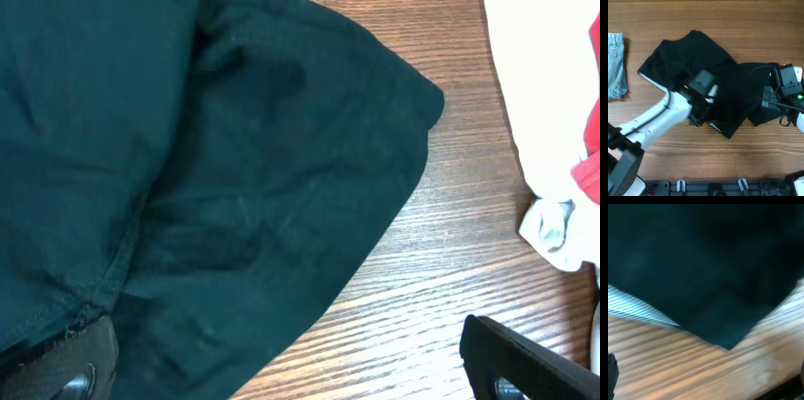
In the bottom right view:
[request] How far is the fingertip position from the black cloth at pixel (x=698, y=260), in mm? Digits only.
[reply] 74
